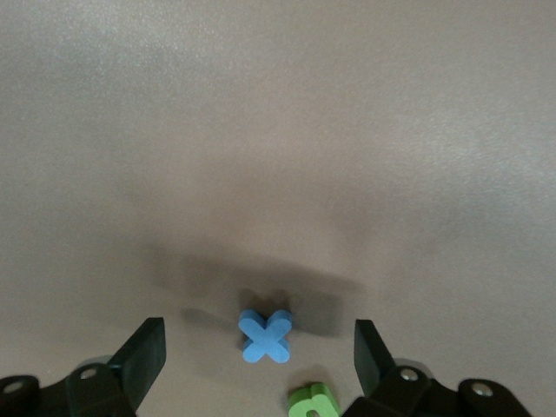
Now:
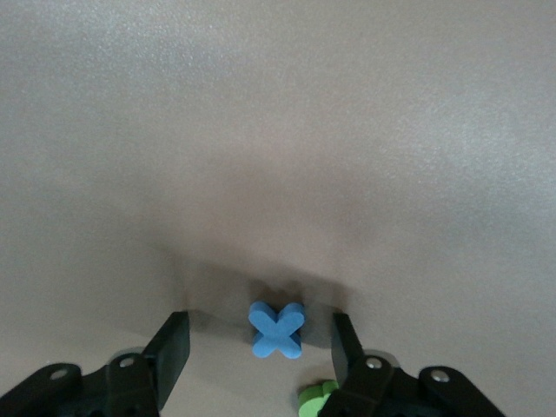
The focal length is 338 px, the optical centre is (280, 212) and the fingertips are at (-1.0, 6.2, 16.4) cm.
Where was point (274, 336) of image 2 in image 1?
[263, 342]
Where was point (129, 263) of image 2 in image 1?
[123, 264]
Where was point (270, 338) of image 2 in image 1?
[259, 343]
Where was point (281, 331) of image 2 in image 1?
[270, 337]
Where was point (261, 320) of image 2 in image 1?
[250, 327]
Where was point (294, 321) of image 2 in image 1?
[282, 327]
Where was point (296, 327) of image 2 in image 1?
[284, 333]
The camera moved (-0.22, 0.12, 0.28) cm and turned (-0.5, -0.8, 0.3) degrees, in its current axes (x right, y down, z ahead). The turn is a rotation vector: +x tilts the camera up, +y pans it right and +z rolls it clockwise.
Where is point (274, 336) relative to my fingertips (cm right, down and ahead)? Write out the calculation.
Match in image 1: (263, 342)
Lens distortion: small
Without the rotation = (263, 342) rotated by (0.5, 0.8, -0.3) degrees = (268, 339)
Shift in x = 268 - 274 = -6 px, too small to triangulate
Depth ≈ 14.7 cm
Right of the camera = (x - centre x) * depth / focal length = (274 - 280) * 14.7 / 338 = -0.3 cm
Down from the camera = (y - centre y) * depth / focal length = (336 - 212) * 14.7 / 338 = 5.4 cm
Offset = (right, down, depth) - fingertips = (-0.3, 5.4, 14.7) - (-1.0, 6.2, 16.4) = (0.7, -0.8, -1.7) cm
Between the fingers? yes
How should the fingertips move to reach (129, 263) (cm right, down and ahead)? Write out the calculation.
Match in image 1: (123, 264)
Lens distortion: small
Without the rotation = (123, 264) rotated by (0.5, 0.8, -0.3) degrees = (129, 261)
Shift in y = 261 - 263 = -2 px, too small to triangulate
Depth ≈ 14.9 cm
Right of the camera = (x - centre x) * depth / focal length = (129 - 280) * 14.9 / 338 = -6.7 cm
Down from the camera = (y - centre y) * depth / focal length = (263 - 212) * 14.9 / 338 = 2.2 cm
Offset = (right, down, depth) - fingertips = (-6.7, 2.2, 14.9) - (-1.0, 6.2, 16.4) = (-5.7, -4.0, -1.5) cm
Between the fingers? no
